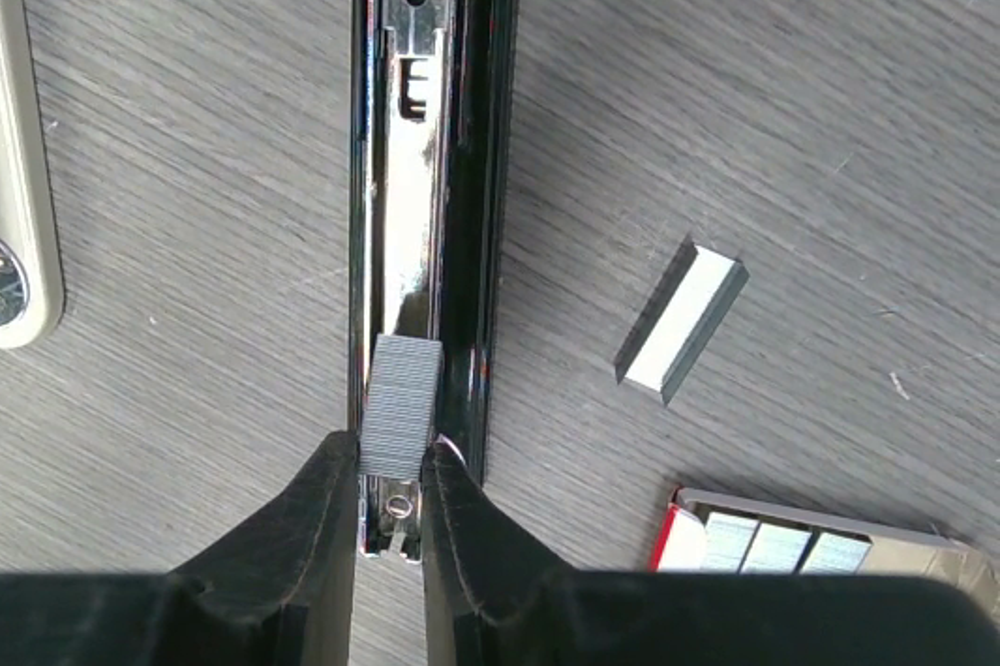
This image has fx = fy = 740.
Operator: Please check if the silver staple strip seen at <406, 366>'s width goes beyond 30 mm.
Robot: nope
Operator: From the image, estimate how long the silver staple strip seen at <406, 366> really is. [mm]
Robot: 26 mm
